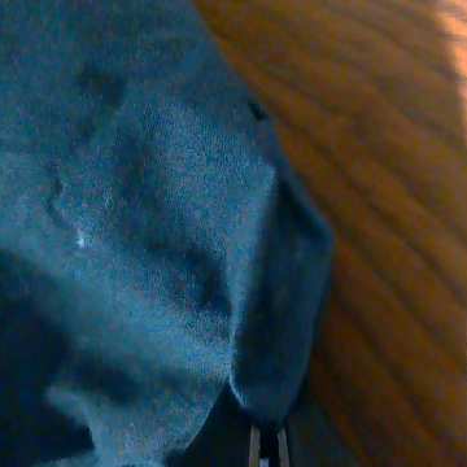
what's the side-to-side gap from the fingers to the navy cloth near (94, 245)
1) 0.052 meters to the left
2) 0.052 meters to the right
1
At what distance from the camera does the navy cloth appear?
1) 0.128 meters
2) 0.060 meters
3) 0.272 meters
4) 0.577 meters
1
up/down in my cam frame to face the navy cloth
1) up
2) down
1
